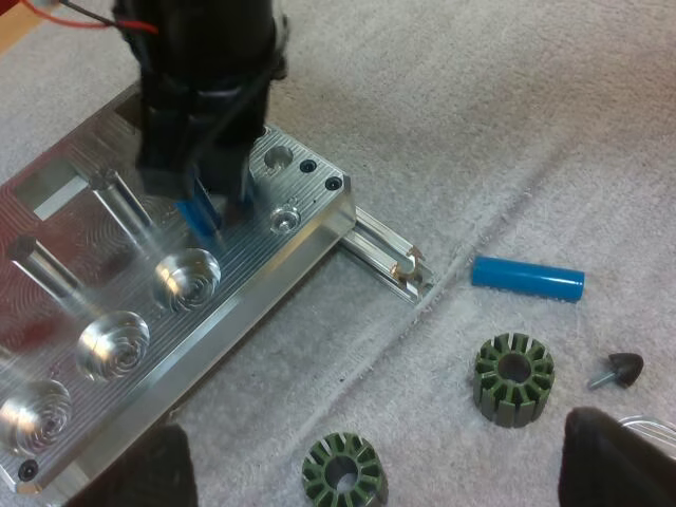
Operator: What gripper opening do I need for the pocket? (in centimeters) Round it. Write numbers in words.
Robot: Four centimetres
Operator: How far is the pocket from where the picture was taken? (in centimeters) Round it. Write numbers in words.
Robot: Thirty-seven centimetres
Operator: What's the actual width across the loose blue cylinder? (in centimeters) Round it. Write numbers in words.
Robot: Two centimetres
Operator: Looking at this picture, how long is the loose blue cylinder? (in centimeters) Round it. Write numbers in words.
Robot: Six centimetres
